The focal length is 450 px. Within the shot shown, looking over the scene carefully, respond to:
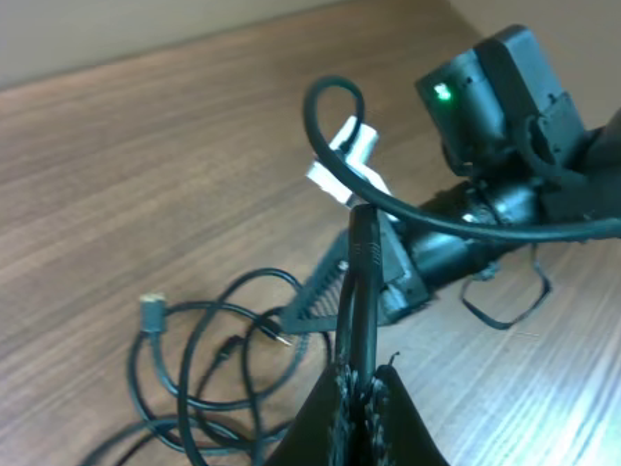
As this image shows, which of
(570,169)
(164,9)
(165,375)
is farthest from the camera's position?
(164,9)

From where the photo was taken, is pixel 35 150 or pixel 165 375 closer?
pixel 165 375

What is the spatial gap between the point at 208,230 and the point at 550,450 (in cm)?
40.8

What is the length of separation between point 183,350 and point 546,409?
0.373 meters

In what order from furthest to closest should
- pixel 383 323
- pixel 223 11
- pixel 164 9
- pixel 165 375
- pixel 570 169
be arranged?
1. pixel 223 11
2. pixel 164 9
3. pixel 165 375
4. pixel 383 323
5. pixel 570 169

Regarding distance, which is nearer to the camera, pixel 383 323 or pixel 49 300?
pixel 383 323

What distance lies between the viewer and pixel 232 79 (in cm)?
54.5

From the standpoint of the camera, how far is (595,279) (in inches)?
22.41

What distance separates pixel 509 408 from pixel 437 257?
0.277 meters

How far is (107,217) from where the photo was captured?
1.381 ft

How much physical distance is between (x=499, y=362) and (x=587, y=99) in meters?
0.516

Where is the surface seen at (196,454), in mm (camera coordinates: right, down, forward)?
(-82, 160, 337)

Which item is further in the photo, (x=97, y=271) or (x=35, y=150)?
(x=35, y=150)

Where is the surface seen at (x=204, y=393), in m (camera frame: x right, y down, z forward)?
(-0.084, 0.128, 0.373)

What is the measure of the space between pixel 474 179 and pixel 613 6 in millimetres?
590

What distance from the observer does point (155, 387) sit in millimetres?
366

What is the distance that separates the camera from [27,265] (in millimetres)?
383

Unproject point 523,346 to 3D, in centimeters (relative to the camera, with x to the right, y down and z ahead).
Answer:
(24.0, 12.8, 48.3)

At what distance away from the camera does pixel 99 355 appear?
36.6 centimetres

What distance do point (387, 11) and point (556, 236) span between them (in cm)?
65.0

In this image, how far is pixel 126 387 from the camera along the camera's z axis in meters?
0.361

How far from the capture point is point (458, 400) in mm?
431

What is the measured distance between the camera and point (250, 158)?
49.7cm
